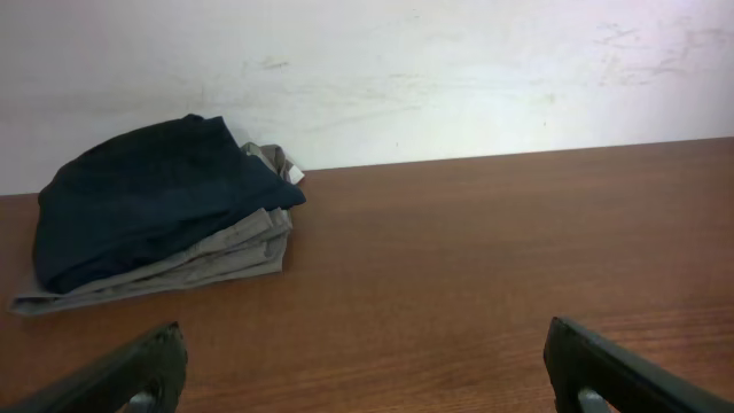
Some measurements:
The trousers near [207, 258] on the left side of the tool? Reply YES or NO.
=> YES
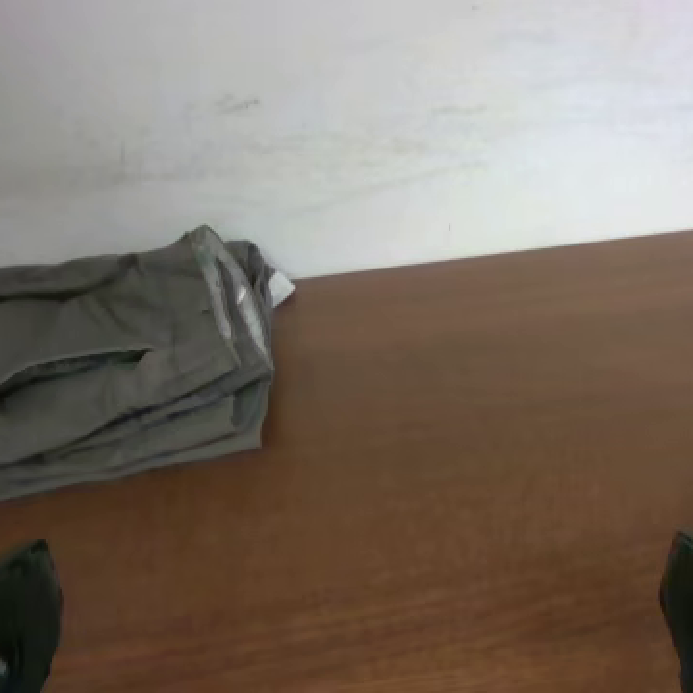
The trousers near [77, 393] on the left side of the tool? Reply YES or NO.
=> YES
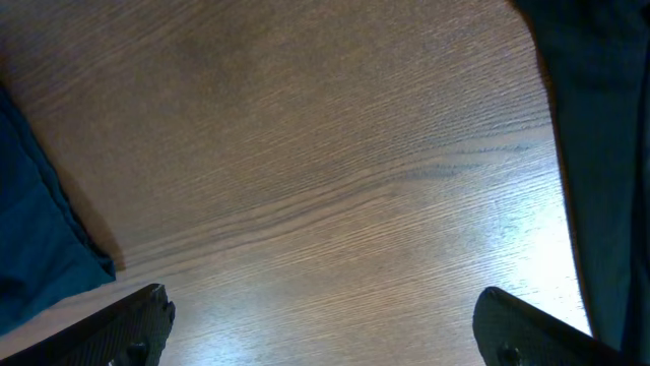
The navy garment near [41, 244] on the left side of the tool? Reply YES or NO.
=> YES
